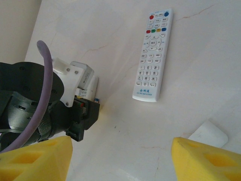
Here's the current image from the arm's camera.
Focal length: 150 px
fingertips to the long white remote at (153,56): Right by 59 mm, then up by 5 mm, then forward by 203 mm
